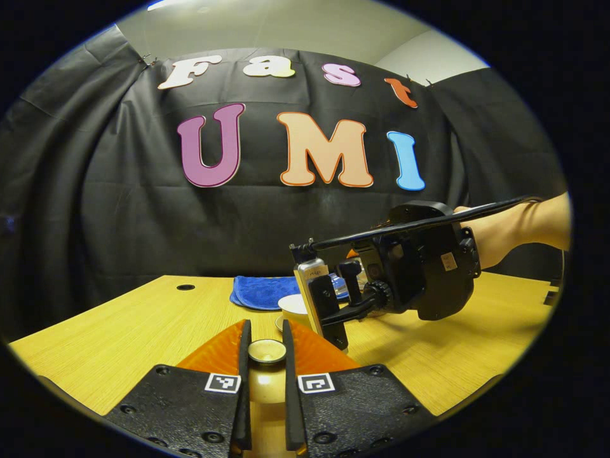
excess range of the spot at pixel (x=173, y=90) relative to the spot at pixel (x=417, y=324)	261 mm.
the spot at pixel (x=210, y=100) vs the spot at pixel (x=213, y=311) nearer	The spot at pixel (x=213, y=311).
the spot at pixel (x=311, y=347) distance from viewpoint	96 mm.
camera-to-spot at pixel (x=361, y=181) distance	724 mm.
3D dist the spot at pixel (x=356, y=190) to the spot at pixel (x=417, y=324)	553 mm.
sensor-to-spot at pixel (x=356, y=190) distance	724 mm.
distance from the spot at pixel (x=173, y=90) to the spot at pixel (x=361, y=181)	939 mm.
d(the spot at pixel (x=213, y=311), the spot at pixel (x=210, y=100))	842 mm.
